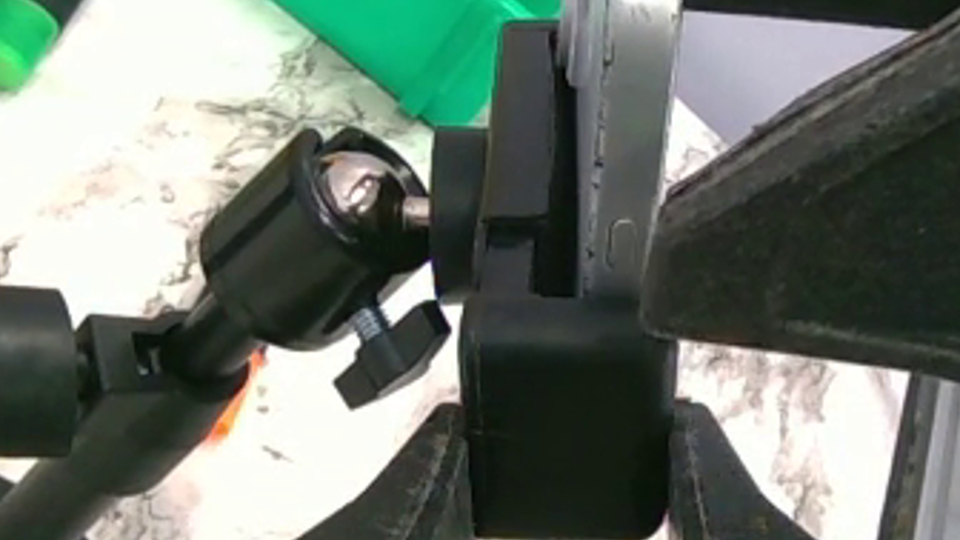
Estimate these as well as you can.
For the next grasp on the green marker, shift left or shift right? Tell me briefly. Horizontally, the green marker is offset from the gripper to the left.
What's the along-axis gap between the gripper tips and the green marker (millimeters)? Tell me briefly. To be level with the green marker, the gripper must still advance 242 millimeters.
